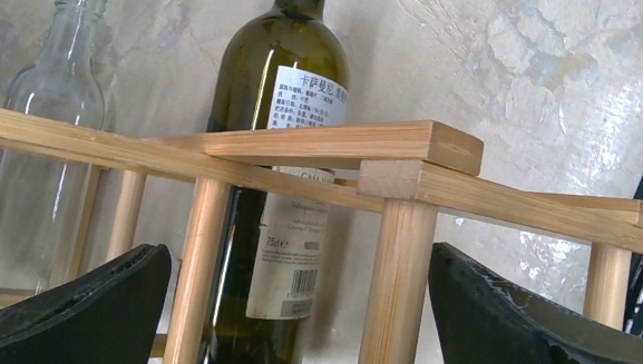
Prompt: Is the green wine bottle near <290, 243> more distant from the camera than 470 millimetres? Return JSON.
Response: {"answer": false}

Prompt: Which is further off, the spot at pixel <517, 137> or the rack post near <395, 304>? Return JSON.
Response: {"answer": "spot at pixel <517, 137>"}

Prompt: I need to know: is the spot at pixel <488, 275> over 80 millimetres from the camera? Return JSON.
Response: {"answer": true}

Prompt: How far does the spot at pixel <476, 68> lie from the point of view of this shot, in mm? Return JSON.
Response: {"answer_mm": 339}

